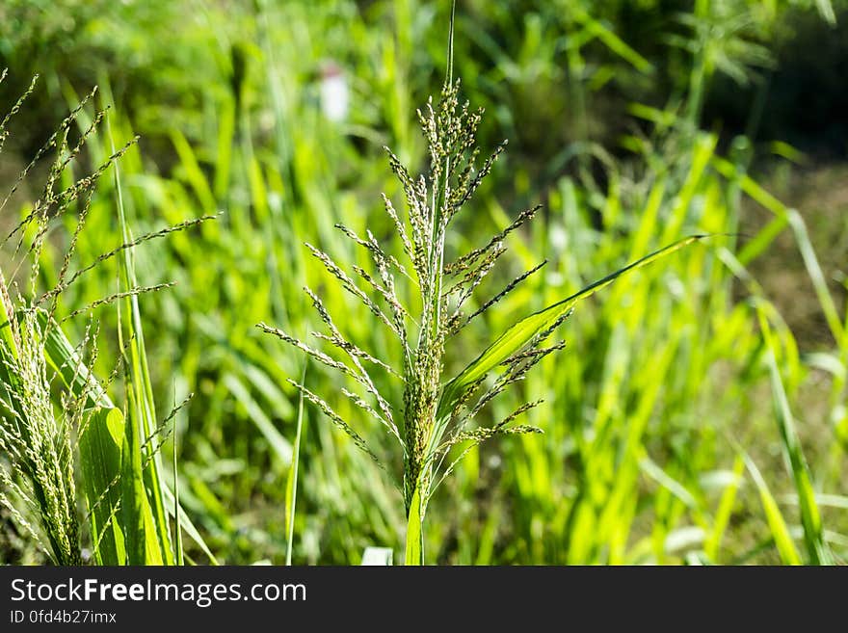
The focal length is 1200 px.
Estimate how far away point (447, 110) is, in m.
0.53
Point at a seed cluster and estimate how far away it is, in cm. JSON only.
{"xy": [432, 305], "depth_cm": 54.0}
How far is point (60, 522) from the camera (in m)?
0.54
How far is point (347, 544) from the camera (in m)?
0.94
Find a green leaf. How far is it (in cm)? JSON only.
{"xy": [526, 335], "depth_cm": 57.2}
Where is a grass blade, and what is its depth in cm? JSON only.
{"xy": [293, 477], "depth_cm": 62.9}
